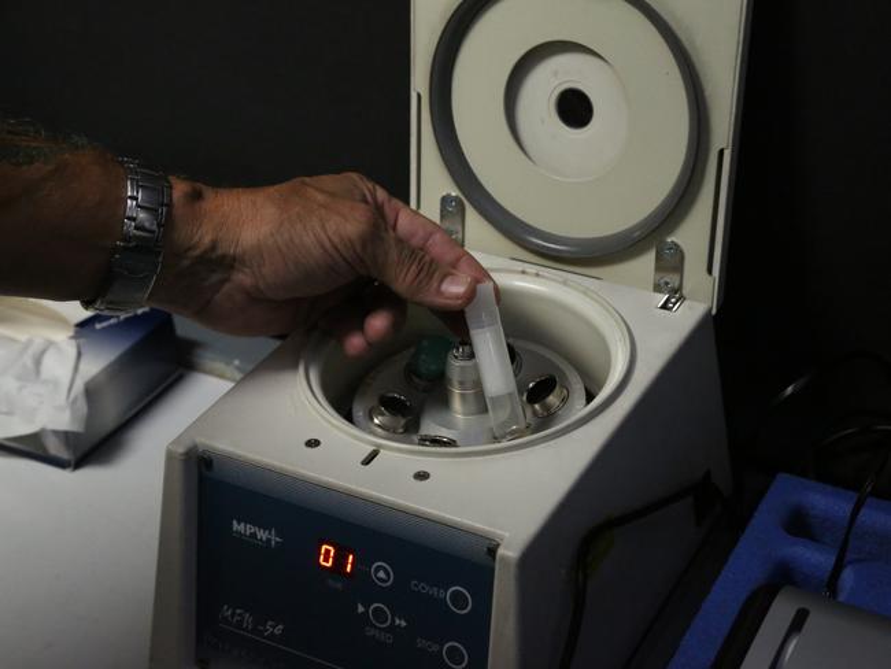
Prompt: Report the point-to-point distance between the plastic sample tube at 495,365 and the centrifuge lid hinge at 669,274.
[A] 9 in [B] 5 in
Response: B

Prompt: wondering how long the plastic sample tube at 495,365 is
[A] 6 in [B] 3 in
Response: B

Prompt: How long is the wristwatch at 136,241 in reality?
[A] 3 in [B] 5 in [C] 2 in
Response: A

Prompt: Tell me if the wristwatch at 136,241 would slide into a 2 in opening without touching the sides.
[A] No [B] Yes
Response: B

